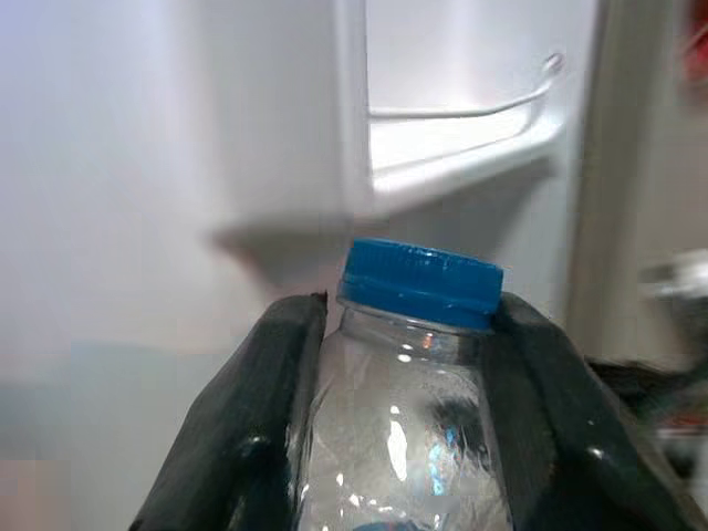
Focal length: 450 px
**Quick check: how far is the blue cap at <428, 284> from the bottle at <399, 458>?**
3.3 cm.

**Does the blue cap at <428, 284> measure wider than 3 cm across?**
No.

**How much does the blue cap at <428, 284> measure along its longest side?**
3.0 cm.

